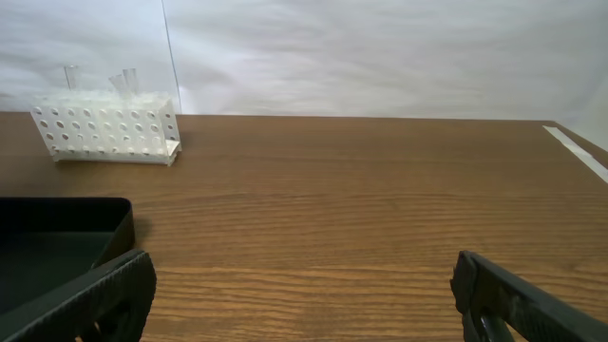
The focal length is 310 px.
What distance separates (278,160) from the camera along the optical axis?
1.609 ft

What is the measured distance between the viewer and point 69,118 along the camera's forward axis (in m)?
0.43

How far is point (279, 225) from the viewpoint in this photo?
1.200ft

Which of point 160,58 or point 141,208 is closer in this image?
point 141,208

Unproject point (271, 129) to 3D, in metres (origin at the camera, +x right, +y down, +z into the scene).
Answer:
(-0.058, -0.083, 0.582)

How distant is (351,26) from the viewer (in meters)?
0.54

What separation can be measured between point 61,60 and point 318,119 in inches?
19.08

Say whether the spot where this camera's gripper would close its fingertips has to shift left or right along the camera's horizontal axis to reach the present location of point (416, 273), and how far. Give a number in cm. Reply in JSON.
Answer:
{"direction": "right", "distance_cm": 11.5}

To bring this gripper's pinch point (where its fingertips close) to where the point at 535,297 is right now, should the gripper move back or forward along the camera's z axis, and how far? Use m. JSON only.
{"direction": "back", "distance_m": 0.029}

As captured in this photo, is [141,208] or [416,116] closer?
[141,208]

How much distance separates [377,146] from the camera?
0.54 metres

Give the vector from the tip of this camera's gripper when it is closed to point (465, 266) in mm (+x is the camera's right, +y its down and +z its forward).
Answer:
(48, -3, -7)

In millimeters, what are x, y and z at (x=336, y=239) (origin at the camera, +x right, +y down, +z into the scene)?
(38, 74, 350)

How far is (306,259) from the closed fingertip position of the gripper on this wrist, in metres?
0.23

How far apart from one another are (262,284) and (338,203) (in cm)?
15.2

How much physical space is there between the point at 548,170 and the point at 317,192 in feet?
1.25

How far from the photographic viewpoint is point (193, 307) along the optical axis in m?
0.27

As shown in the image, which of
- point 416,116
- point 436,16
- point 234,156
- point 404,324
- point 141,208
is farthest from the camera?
point 416,116

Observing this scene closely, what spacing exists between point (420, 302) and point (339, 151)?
11.24 inches

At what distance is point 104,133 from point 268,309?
34.7 centimetres

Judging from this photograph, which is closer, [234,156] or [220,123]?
[234,156]

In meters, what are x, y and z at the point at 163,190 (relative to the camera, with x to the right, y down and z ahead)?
(-0.185, 0.022, 0.414)

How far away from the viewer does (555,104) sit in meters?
0.64

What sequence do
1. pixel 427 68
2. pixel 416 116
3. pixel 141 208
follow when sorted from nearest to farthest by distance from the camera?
pixel 141 208, pixel 427 68, pixel 416 116

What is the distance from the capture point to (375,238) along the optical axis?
13.90 inches

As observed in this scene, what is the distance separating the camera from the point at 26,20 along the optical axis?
523 millimetres

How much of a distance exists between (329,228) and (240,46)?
378 millimetres
